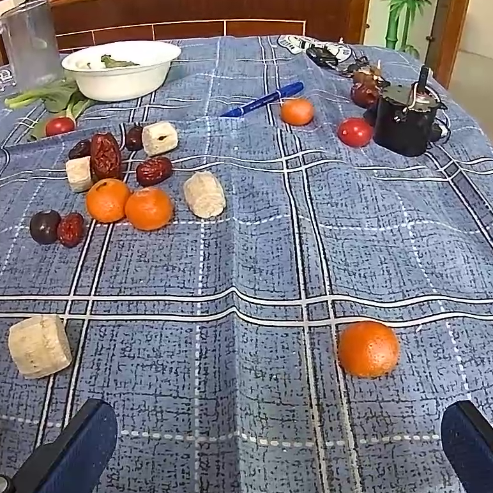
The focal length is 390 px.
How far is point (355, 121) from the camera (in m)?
0.342
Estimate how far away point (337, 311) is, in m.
0.225
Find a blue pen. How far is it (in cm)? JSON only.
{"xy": [297, 87], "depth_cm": 43.3}
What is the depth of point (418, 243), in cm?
26.8
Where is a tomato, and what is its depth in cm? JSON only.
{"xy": [354, 131], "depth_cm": 34.2}
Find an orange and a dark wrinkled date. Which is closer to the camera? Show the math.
Orange: pixel (368, 347), depth ≈ 18.6 cm
Dark wrinkled date: pixel (158, 168), depth ≈ 30.0 cm
Compare the depths: 18.6 < 30.0
Answer: orange
